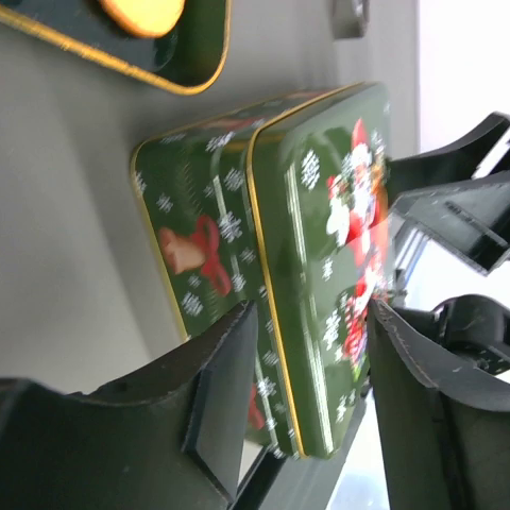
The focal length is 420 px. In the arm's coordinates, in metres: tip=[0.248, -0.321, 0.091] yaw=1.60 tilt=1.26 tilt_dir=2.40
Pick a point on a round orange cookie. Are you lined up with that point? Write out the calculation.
Round orange cookie: at (143, 18)
Going straight down, the gripper lands at: (150, 290)
Offset right in the picture: about -0.014 m
Offset up in the picture: about 0.106 m
Picture right, in the arm's axes = (cos(yaw), sin(yaw)) = (cos(1.60), sin(1.60)) = (-0.029, 1.000)
Picture up, in the arm's axes = (-sin(yaw), cos(yaw)) = (-1.000, -0.029)
Move = offset right * picture right + offset up * picture up = -0.014 * (-0.029, 1.000) + 0.106 * (-1.000, -0.029) = (-0.106, -0.017) m
Target = tip + move = (0.248, -0.321) + (-0.106, -0.017) = (0.142, -0.338) m
Length of the move = sqrt((-0.106)^2 + (-0.017)^2) = 0.107 m
Lined up (within 0.02 m)? 0.107 >= 0.02, so no
